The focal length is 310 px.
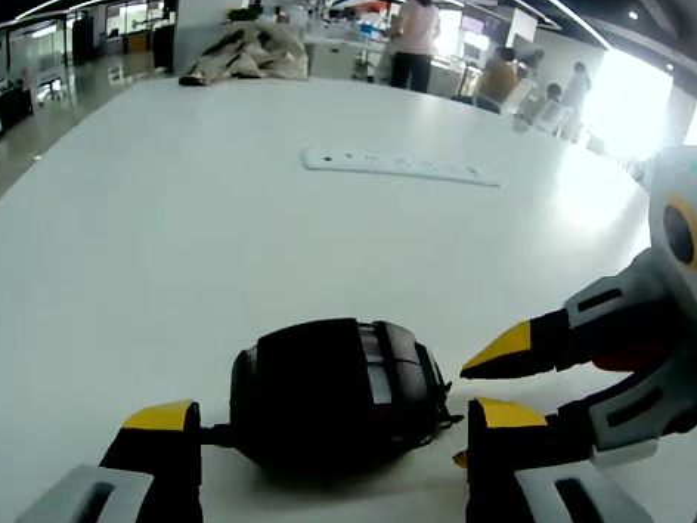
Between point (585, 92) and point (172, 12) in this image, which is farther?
point (172, 12)

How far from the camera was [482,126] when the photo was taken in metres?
0.74

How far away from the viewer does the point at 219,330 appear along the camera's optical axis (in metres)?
0.19

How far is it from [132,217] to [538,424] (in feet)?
1.07

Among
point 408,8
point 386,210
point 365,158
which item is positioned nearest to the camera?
point 386,210

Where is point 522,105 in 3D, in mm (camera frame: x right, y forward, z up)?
(1807, 2606, 1605)

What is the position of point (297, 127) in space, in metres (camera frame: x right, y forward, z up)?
(-0.080, 0.456, 0.209)

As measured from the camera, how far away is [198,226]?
252mm

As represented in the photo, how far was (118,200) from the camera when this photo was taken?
260 mm

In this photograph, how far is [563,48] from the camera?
12.912 ft

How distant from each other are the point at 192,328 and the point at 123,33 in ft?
21.47

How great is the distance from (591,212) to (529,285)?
38.7 centimetres

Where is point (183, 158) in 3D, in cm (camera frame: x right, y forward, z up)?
(-20.5, 33.7, 12.6)

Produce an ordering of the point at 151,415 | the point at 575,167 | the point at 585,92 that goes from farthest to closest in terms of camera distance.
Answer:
the point at 585,92 > the point at 575,167 > the point at 151,415

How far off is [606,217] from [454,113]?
1.621 feet

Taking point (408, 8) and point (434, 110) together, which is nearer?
point (434, 110)

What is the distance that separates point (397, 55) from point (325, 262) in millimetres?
2851

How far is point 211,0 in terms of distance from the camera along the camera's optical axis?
3.38m

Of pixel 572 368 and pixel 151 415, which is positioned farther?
pixel 572 368

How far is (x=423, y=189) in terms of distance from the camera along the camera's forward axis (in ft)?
1.22

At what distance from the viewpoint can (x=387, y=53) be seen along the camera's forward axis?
247.7cm

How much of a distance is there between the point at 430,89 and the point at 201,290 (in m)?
3.38

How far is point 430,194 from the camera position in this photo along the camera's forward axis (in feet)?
1.20
